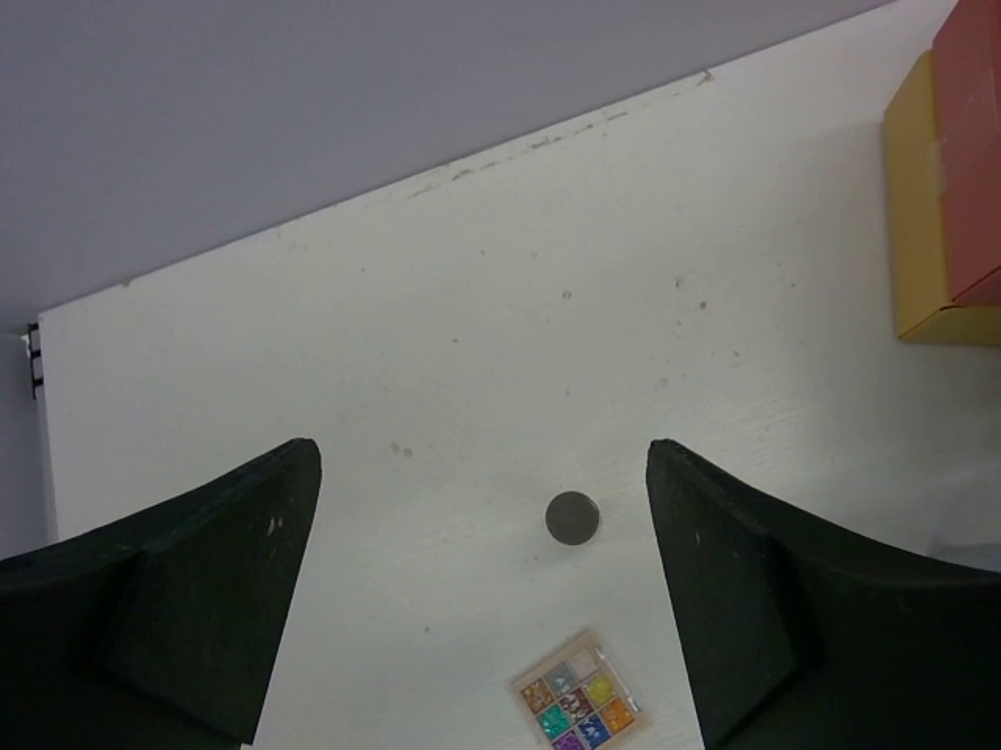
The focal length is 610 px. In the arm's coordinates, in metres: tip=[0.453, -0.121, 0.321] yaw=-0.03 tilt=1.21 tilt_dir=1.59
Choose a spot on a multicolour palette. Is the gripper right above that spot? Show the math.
Multicolour palette: pixel (574, 699)
Where the gripper would land: (546, 525)
Offset right in the picture ≈ 0.007 m
Offset up in the picture ≈ -0.109 m
Picture right, in the arm's axes = (cos(yaw), sin(yaw)) = (cos(-0.03), sin(-0.03)) = (1.000, -0.030)
Picture up, in the arm's axes = (-sin(yaw), cos(yaw)) = (0.030, 1.000)
Move = offset right × picture right + offset up × picture up = 0.007 × (1.000, -0.030) + (-0.109) × (0.030, 1.000) = (0.004, -0.109) m
Target = tip + move = (0.453, -0.121) + (0.004, -0.109) = (0.457, -0.230) m
Distance to move = √(0.004² + (-0.109)²) = 0.109 m
Lined up (within 0.02 m)? 0.109 ≥ 0.02, so no
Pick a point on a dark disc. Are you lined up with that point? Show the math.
Dark disc: pixel (571, 514)
Where the gripper would land: (546, 525)
Offset right in the picture ≈ 0.014 m
Offset up in the picture ≈ 0.004 m
Picture right, in the arm's axes = (cos(yaw), sin(yaw)) = (cos(-0.03), sin(-0.03)) = (1.000, -0.030)
Picture up, in the arm's axes = (-sin(yaw), cos(yaw)) = (0.030, 1.000)
Move = offset right × picture right + offset up × picture up = 0.014 × (1.000, -0.030) + 0.004 × (0.030, 1.000) = (0.014, 0.004) m
Target = tip + move = (0.453, -0.121) + (0.014, 0.004) = (0.467, -0.117) m
Distance to move = √(0.014² + 0.004²) = 0.015 m
Lined up (within 0.02 m)? 0.015 < 0.02, so yes
